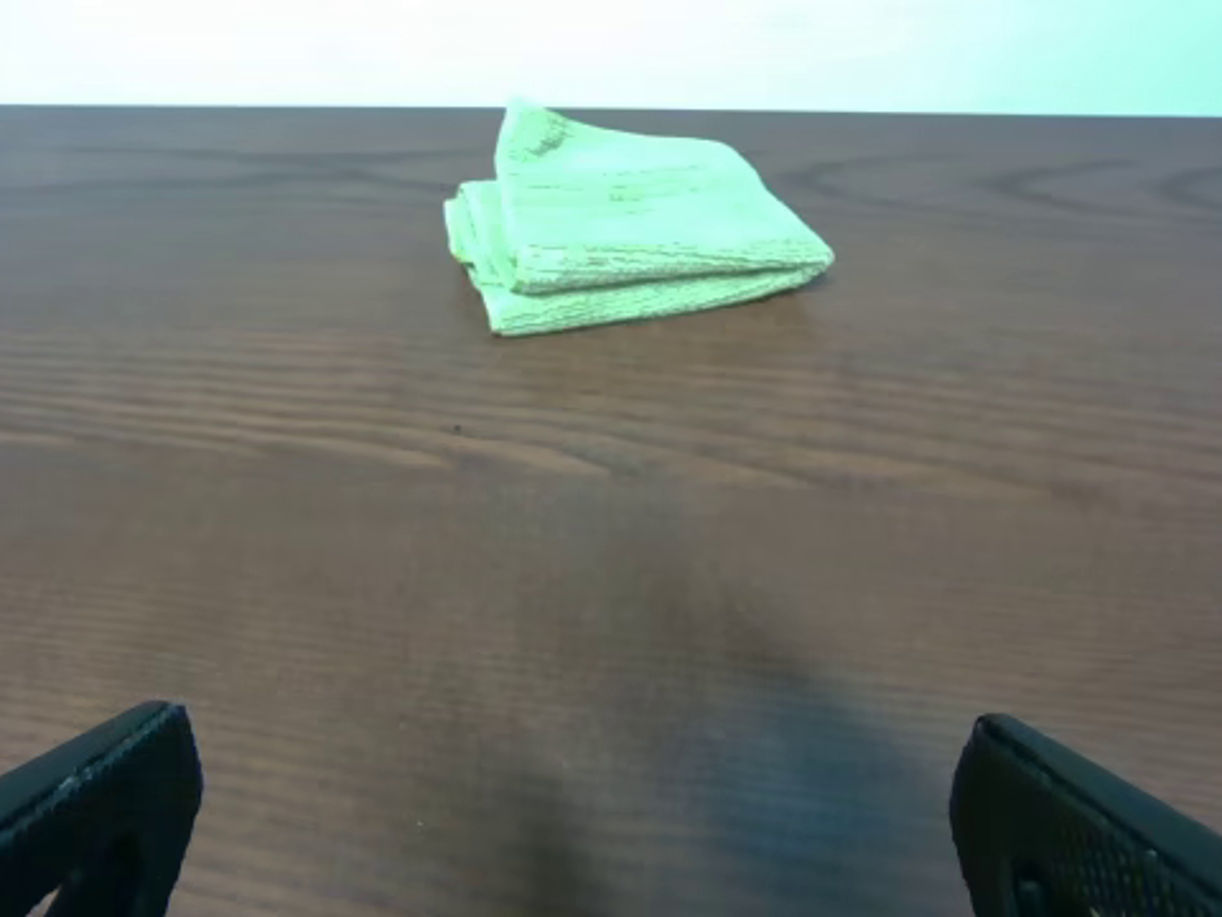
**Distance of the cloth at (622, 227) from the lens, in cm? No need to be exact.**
37 cm

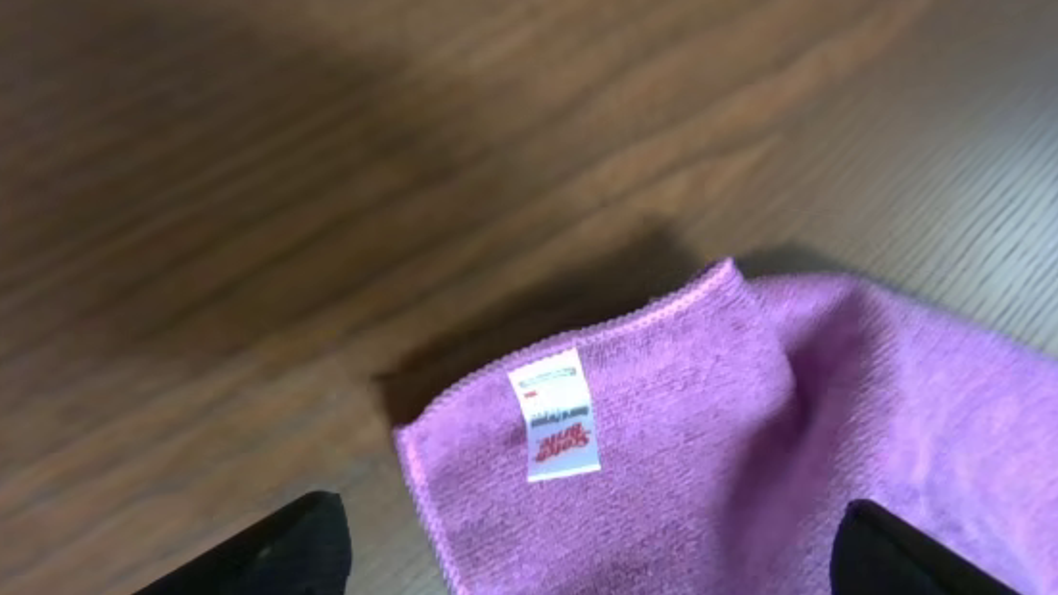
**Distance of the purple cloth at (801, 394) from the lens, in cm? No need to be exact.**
20 cm

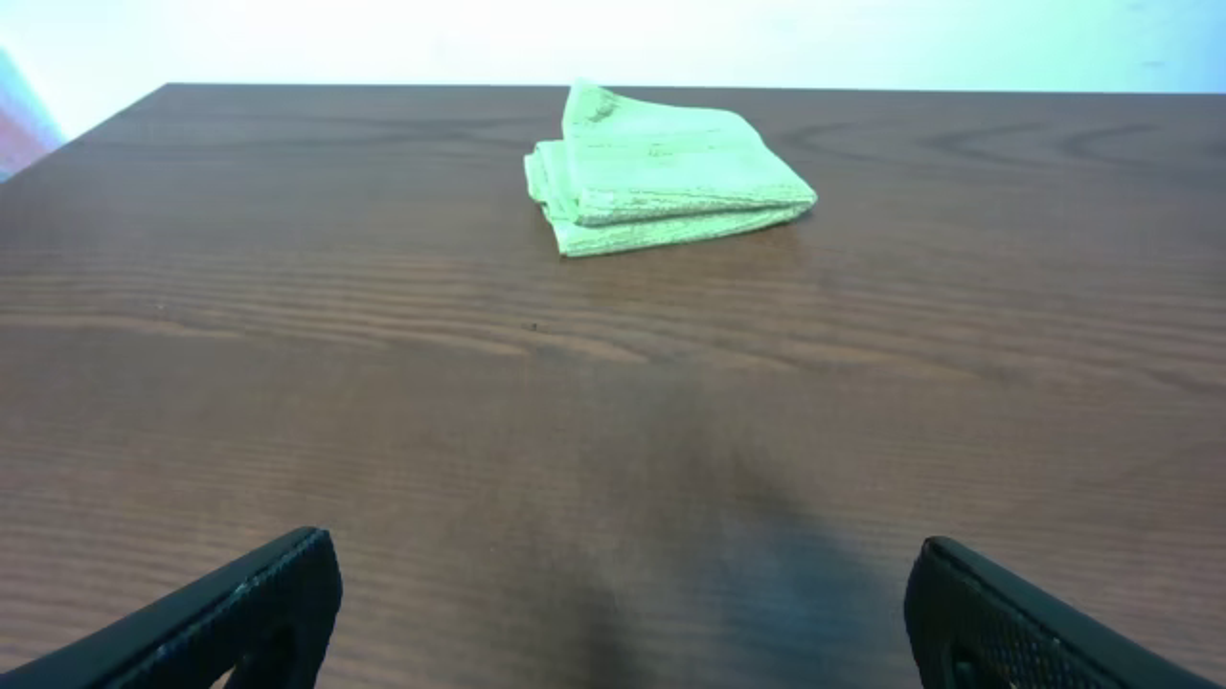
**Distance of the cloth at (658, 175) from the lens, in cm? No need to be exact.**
38 cm

